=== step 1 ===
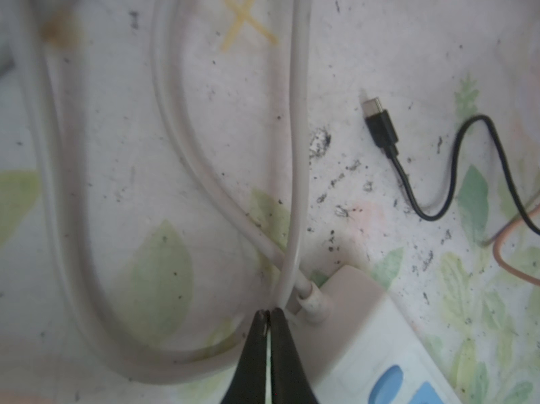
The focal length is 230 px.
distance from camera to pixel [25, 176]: 2.9 in.
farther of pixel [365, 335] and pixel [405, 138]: Pixel [405, 138].
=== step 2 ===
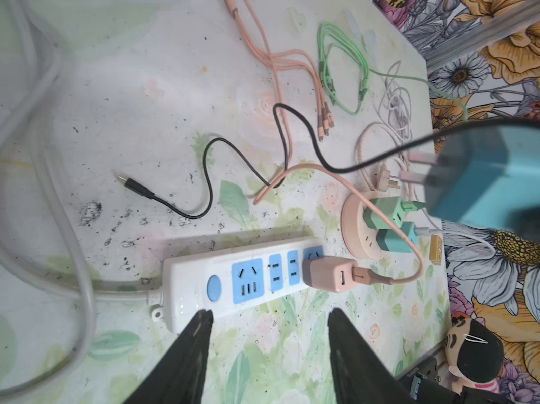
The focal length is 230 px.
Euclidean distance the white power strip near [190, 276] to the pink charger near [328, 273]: 5.1 in.
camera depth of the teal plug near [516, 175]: 3.3 in.
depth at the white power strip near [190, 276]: 7.3 in.
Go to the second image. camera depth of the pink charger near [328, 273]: 9.0 in.
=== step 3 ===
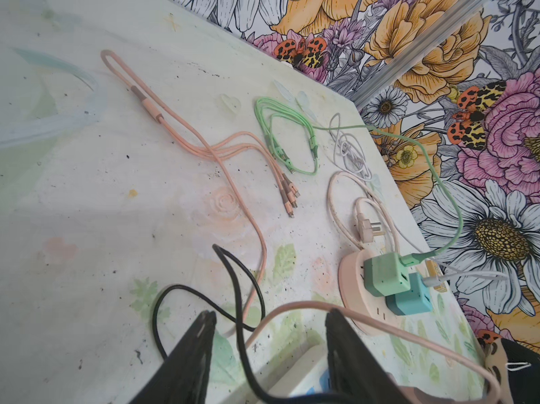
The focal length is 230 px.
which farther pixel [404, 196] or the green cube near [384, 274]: Pixel [404, 196].
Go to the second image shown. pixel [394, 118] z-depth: 19.6 in.
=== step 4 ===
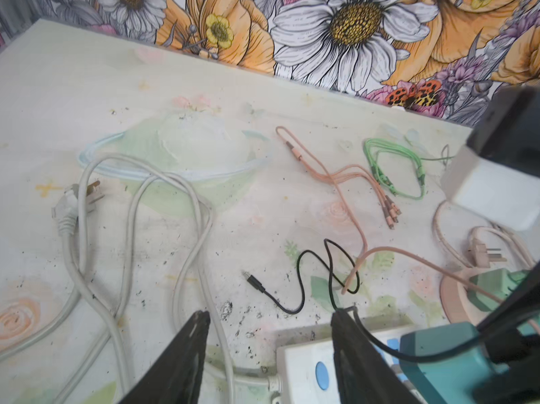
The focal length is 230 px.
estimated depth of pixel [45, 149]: 11.2 in.
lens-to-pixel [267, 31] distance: 18.9 in.
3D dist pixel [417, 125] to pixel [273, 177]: 18.1 in.
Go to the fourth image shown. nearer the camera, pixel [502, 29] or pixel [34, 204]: Pixel [34, 204].
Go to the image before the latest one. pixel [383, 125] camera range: 29.1 in.
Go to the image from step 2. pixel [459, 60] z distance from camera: 25.9 in.
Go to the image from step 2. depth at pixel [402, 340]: 16.9 in.
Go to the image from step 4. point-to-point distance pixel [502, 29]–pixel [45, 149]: 34.8 in.
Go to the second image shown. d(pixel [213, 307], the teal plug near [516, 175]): 7.9 in.
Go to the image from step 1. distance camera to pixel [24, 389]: 3.2 in.
